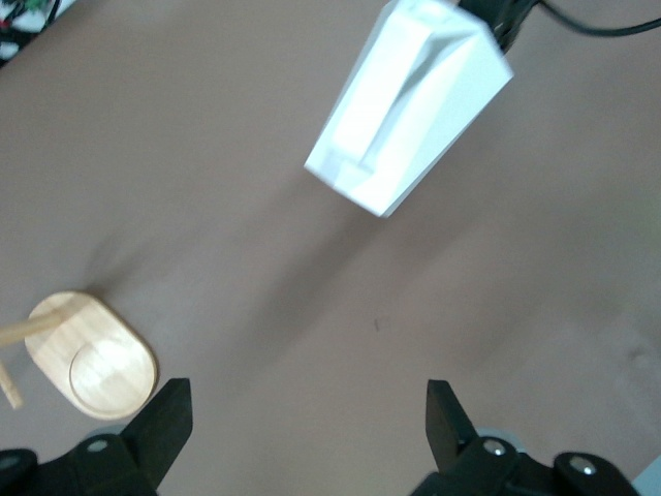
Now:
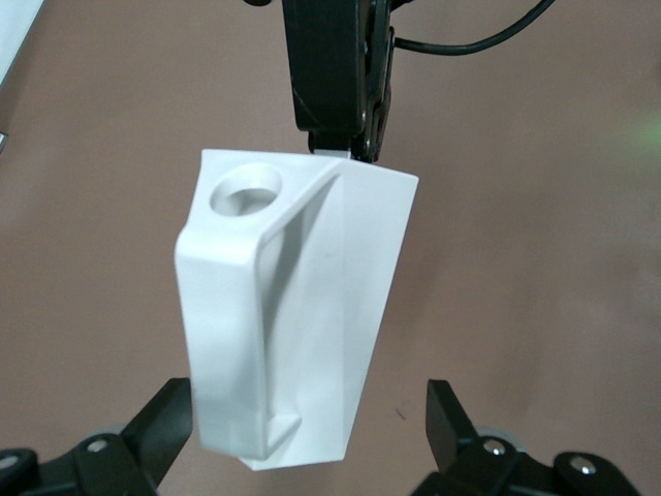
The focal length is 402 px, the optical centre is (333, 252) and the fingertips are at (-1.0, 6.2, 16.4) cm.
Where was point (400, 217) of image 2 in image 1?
[481, 95]
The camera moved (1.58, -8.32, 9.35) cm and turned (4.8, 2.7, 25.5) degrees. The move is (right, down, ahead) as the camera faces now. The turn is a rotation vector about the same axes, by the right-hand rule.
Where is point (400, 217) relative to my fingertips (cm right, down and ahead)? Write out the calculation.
Match in image 1: (481, 95)
Lens distortion: small
With the camera's turn undone = (481, 95) rotated by (-4.8, -2.7, -25.5) degrees = (385, 92)
Parallax in y = 92 - 217 = -125 px
Pixels from centre = 92 - 252 = -160 px
Depth = (focal length * move down - pixels from centre * move ahead) / parallax = (402 * (-8.32) - (-160) * 9.35) / (-125) = (-3344.64 - (-1496)) / (-125) = -1848.64 / (-125) = 14.8 cm
Right of the camera = (x - centre x) * depth / focal length = (400 - 333) * 14.8 / 402 = 2.5 cm
Down from the camera = (y - centre y) * depth / focal length = (217 - 252) * 14.8 / 402 = -1.3 cm
Offset = (right, down, depth) - fingertips = (2.5, -1.3, 14.8) - (-1.0, 6.2, 16.4) = (3.5, -7.5, -1.6) cm
Between the fingers? no
